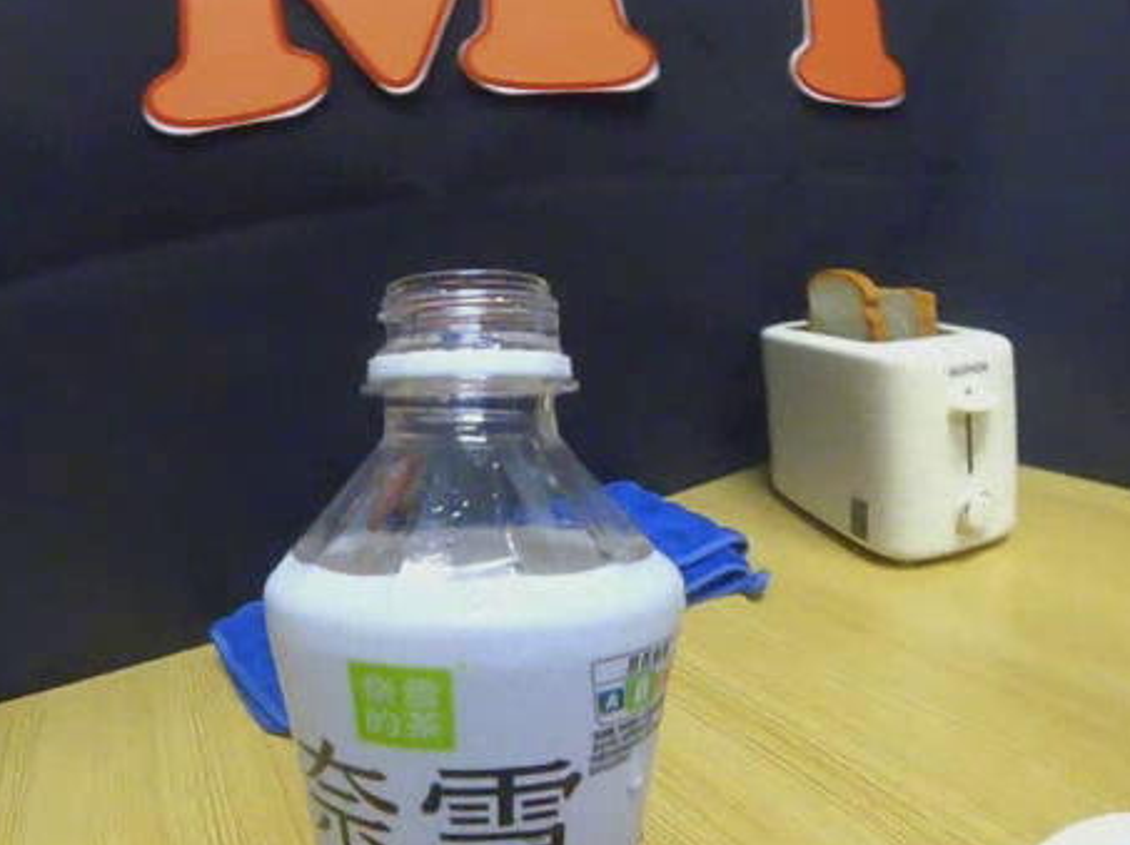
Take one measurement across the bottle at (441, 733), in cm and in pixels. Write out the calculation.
Physical size ≈ 4.5 cm
Edge pixels: (288, 712), (648, 763)
Size in pixels = sqrt((648 - 288)^2 + (763 - 712)^2) = 364 px
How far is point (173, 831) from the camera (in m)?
0.332
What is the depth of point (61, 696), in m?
0.483
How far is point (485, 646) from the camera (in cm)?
8.1
